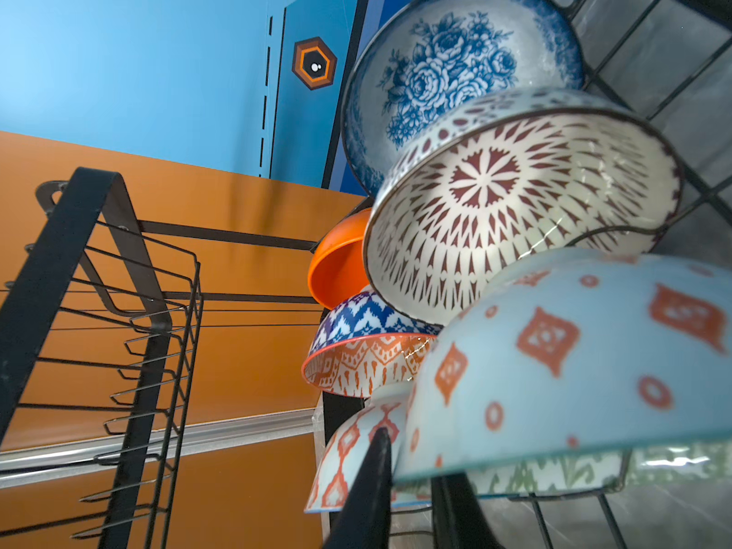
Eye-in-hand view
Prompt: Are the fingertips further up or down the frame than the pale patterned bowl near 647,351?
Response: Down.

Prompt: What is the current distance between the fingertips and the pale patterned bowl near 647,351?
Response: 7.0 centimetres.

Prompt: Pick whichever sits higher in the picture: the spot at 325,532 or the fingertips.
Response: The fingertips.

